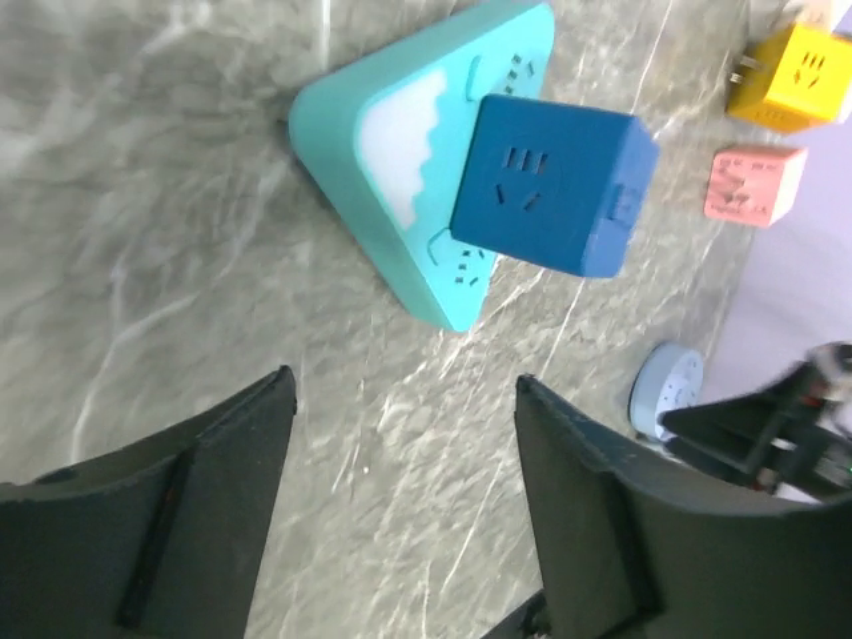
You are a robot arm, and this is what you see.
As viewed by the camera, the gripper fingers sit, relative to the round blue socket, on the left.
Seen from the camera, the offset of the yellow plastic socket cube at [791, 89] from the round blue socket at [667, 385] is 0.049m to the right, 0.245m up and 0.105m back.
